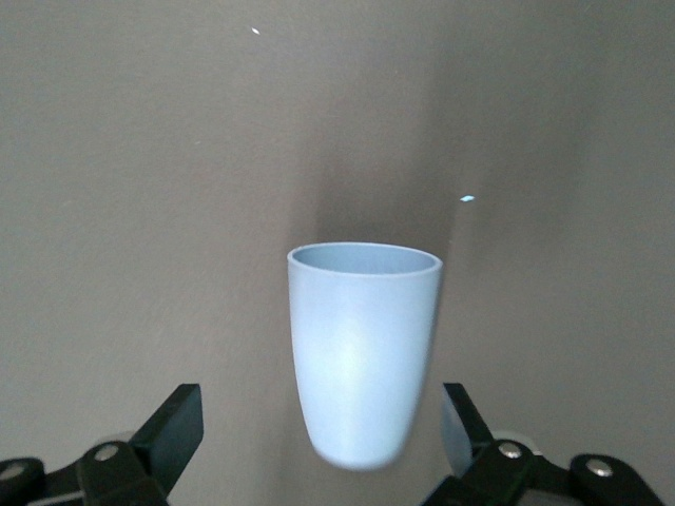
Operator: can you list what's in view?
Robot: a pale blue cup, two black gripper fingers, a grey surface
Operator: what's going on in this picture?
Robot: a plain pale blue cup stands on a grey surface, with two black gripper fingers reaching in from the bottom corners.
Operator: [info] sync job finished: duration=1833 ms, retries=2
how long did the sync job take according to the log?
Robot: 1833 ms
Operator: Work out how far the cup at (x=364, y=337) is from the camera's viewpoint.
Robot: 18.6 cm.
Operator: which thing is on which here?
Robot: the cup is on the grey surface
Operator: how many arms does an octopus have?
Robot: eight
